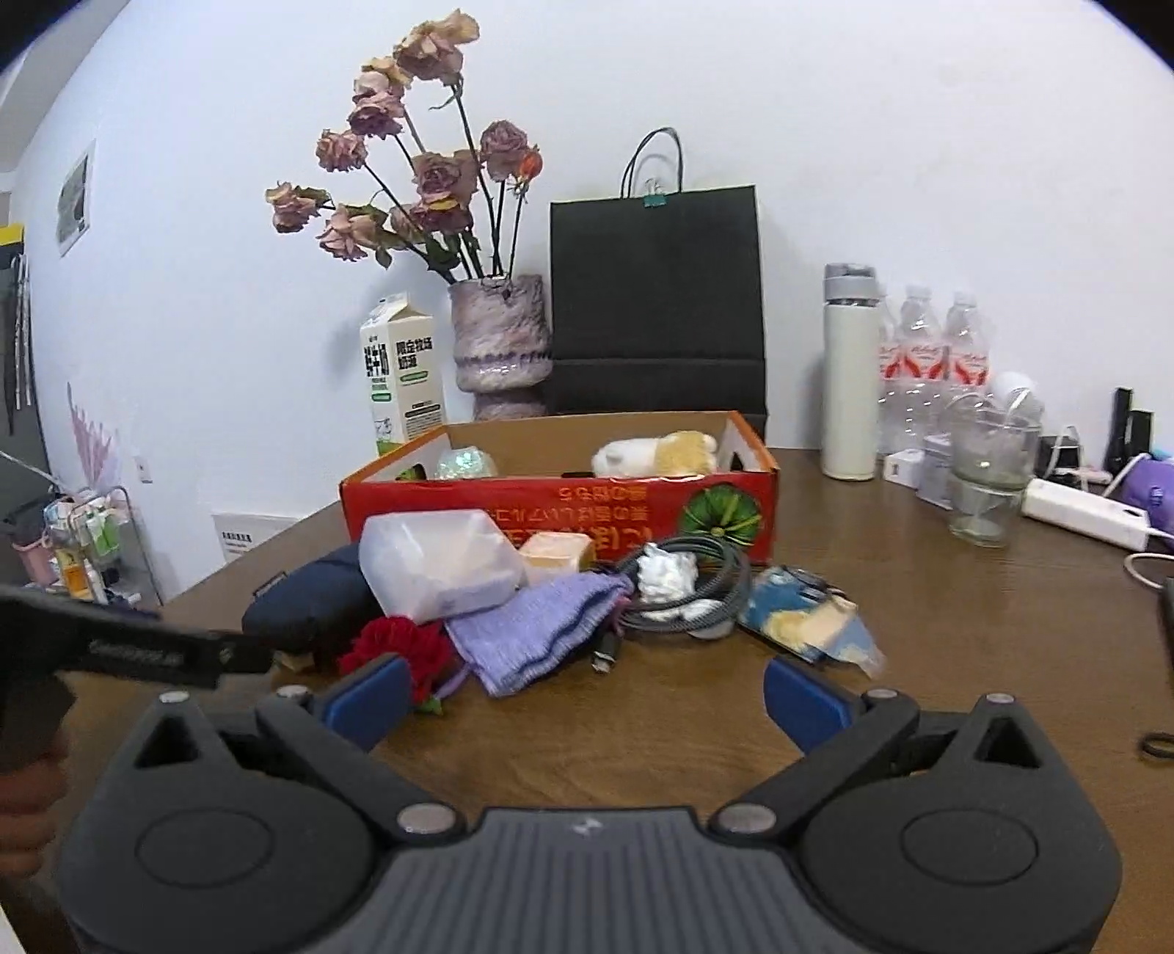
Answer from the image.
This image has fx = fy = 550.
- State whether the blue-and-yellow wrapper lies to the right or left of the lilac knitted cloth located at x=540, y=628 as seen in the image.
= right
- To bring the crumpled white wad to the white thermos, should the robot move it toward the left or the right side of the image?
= right
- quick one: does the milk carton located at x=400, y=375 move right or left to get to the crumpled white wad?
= right
